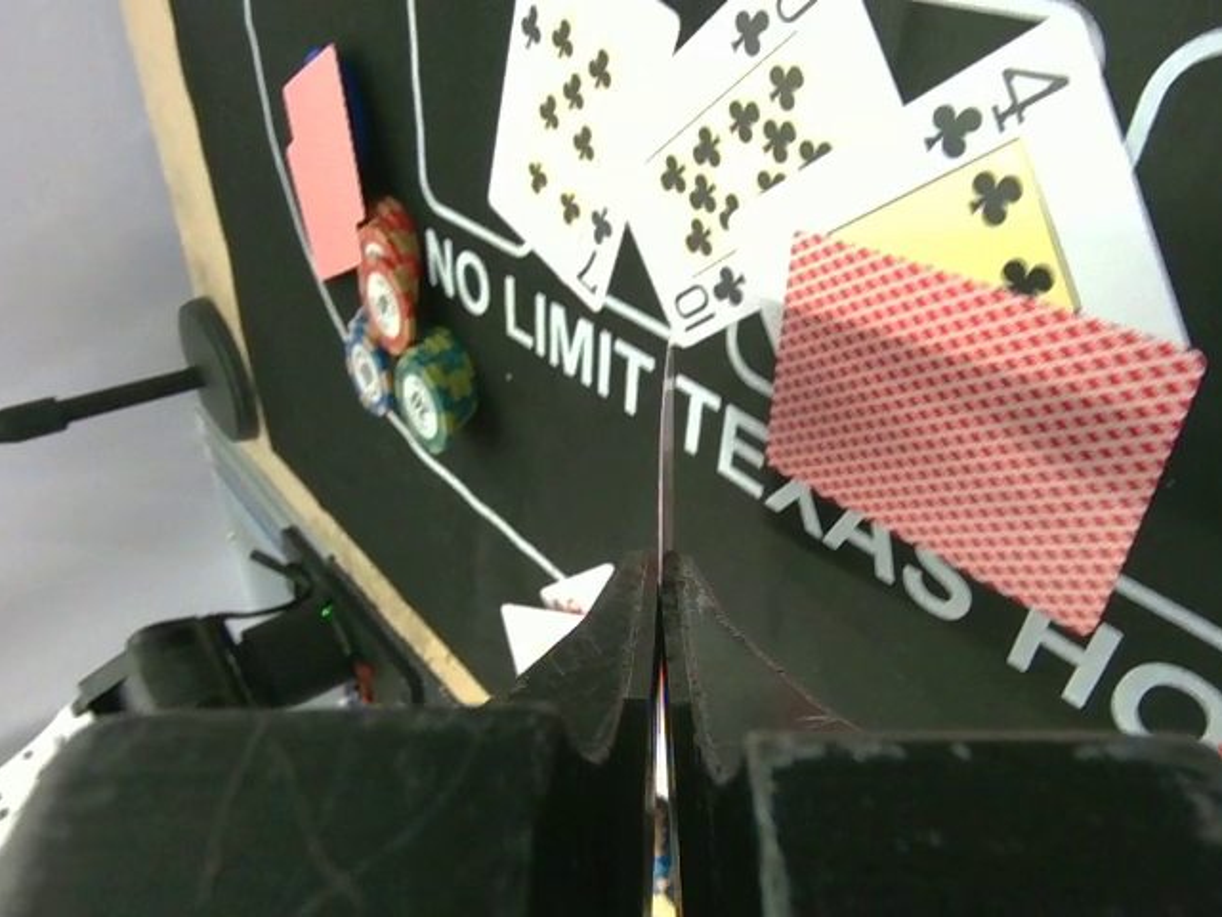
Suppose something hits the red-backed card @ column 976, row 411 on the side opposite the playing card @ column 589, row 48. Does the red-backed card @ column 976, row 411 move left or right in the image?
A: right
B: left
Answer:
B: left
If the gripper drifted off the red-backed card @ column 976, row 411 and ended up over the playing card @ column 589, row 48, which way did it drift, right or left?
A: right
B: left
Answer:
B: left
